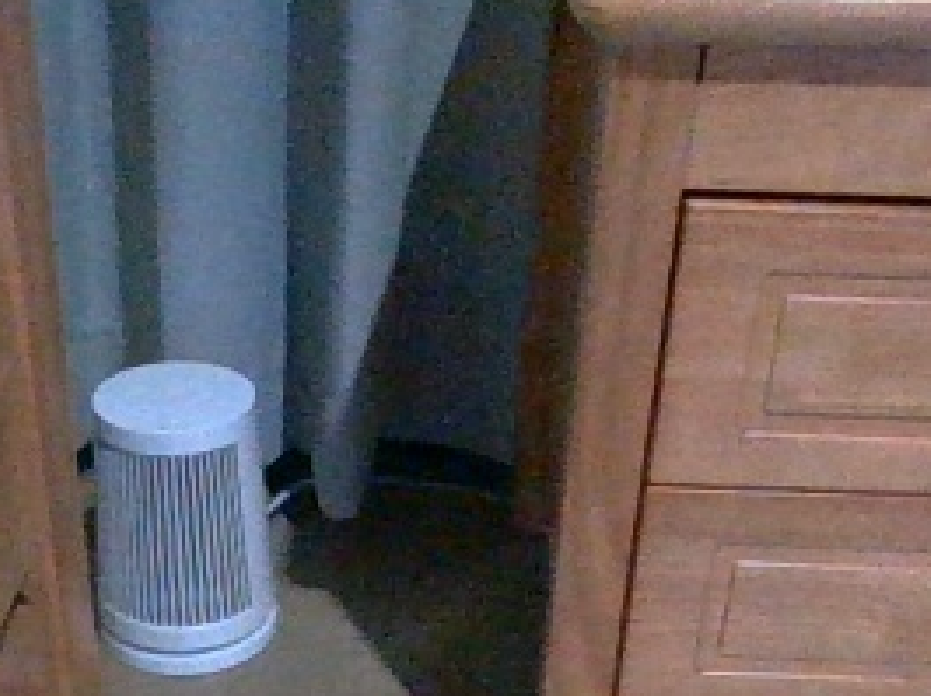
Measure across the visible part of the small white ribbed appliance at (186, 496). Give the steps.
Physical size ~ 21.2 cm
Edges: (183, 361), (190, 672)
Size in the image = sqrt((190 - 183)**2 + (672 - 361)**2) = 311 px
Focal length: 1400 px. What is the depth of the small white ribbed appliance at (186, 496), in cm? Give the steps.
Depth = focal length * physical size / size in the image = 1400 * 21.2 / 311 = 95.4 cm
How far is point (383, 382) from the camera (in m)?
1.022
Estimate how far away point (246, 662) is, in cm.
99.1
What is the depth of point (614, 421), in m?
0.670
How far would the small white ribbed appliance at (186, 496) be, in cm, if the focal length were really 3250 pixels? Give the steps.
Depth = focal length * physical size / size in the image = 3250 * 21.2 / 311 = 221.5 cm
